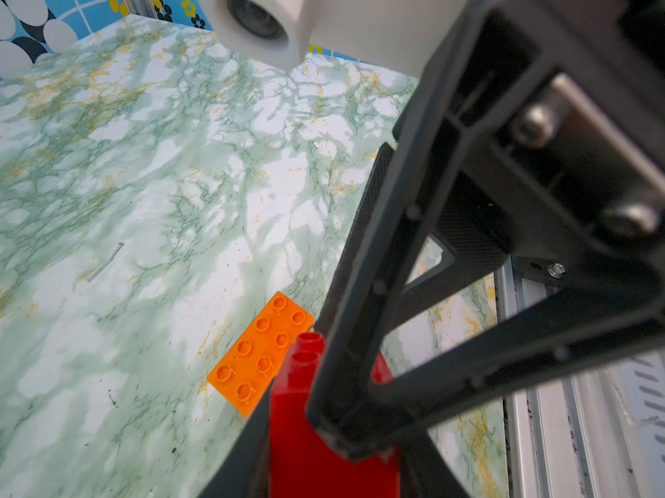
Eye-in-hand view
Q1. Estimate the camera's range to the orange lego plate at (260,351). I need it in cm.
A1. Around 17.2 cm

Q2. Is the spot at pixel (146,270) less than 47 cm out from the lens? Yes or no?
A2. Yes

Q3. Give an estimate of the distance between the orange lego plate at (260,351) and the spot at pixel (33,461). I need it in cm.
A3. Around 16.0 cm

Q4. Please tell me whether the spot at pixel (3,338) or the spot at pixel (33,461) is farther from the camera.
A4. The spot at pixel (3,338)

